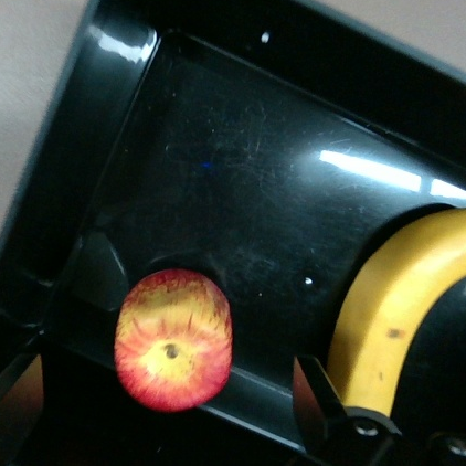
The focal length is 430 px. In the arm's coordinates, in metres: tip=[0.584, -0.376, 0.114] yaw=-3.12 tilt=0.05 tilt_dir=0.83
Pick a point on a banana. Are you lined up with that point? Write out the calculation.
Banana: pixel (389, 314)
Spot straight below the gripper: (178, 324)
Offset right in the picture: about 0.117 m
Offset up in the picture: about -0.004 m
Picture right, in the arm's axes = (cos(yaw), sin(yaw)) = (cos(-3.12), sin(-3.12)) = (-1.000, -0.022)
Picture up, in the arm's axes = (-sin(yaw), cos(yaw)) = (0.022, -1.000)
Move = offset right * picture right + offset up * picture up = 0.117 * (-1.000, -0.022) + (-0.004) * (0.022, -1.000) = (-0.117, 0.001) m
Target = tip + move = (0.584, -0.376) + (-0.117, 0.001) = (0.467, -0.375) m
Length of the move = sqrt((-0.117)^2 + 0.001^2) = 0.117 m
Lined up (within 0.02 m)? 0.117 >= 0.02, so no
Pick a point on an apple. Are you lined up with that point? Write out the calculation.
Apple: pixel (173, 339)
Spot straight below the gripper: (178, 324)
Offset right in the picture: about -0.002 m
Offset up in the picture: about -0.008 m
Picture right, in the arm's axes = (cos(yaw), sin(yaw)) = (cos(-3.12), sin(-3.12)) = (-1.000, -0.022)
Picture up, in the arm's axes = (-sin(yaw), cos(yaw)) = (0.022, -1.000)
Move = offset right * picture right + offset up * picture up = -0.002 * (-1.000, -0.022) + (-0.008) * (0.022, -1.000) = (0.002, 0.008) m
Target = tip + move = (0.584, -0.376) + (0.002, 0.008) = (0.586, -0.368) m
Length of the move = sqrt(0.002^2 + 0.008^2) = 0.008 m
Lined up (within 0.02 m)? 0.008 < 0.02, so yes
